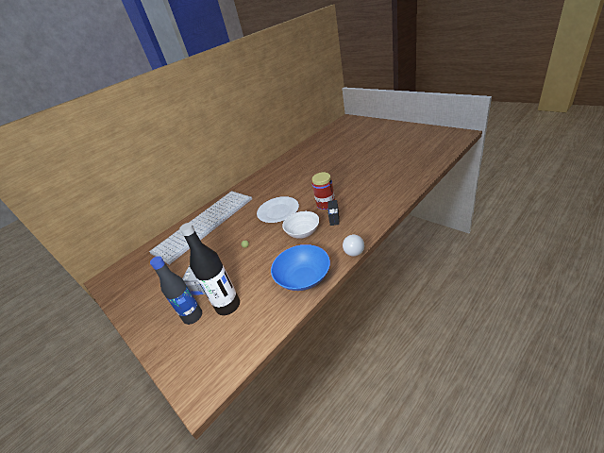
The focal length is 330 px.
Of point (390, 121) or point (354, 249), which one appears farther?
point (390, 121)

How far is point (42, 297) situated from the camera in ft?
7.01

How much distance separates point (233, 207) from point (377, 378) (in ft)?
2.97

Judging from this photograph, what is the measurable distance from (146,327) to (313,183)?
2.330 ft

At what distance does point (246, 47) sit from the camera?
135.6cm

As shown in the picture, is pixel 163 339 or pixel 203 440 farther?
pixel 203 440

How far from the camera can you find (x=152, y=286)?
1098 mm

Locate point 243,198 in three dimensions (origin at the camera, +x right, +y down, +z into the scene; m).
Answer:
(-0.250, -0.118, 1.391)

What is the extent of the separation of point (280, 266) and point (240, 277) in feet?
0.47

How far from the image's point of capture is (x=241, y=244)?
1.18 m

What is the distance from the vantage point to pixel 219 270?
0.86 meters

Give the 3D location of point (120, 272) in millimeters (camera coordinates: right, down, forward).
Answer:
(-661, 166, 1192)

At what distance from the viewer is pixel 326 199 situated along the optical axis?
47.51 inches

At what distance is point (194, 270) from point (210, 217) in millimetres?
526

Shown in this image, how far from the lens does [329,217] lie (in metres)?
1.14

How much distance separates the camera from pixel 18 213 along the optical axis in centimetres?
98.7

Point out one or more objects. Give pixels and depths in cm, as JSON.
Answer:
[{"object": "bottle", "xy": [210, 273], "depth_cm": 83.9}, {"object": "ball", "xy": [353, 245], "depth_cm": 97.8}, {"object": "keyboard", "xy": [201, 226], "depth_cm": 129.1}]

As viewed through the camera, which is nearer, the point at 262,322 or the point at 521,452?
the point at 262,322
